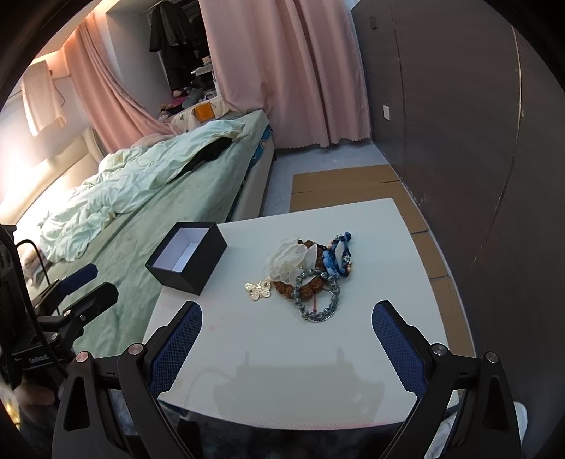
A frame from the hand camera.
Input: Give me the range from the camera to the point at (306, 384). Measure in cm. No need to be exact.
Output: around 20 cm
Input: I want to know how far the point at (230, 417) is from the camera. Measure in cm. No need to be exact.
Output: around 18 cm
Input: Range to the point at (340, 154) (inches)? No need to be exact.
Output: around 60 in
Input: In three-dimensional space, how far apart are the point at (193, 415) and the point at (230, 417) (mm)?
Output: around 59 mm
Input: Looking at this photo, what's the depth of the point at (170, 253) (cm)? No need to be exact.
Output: around 38 cm
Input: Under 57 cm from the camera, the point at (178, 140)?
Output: no
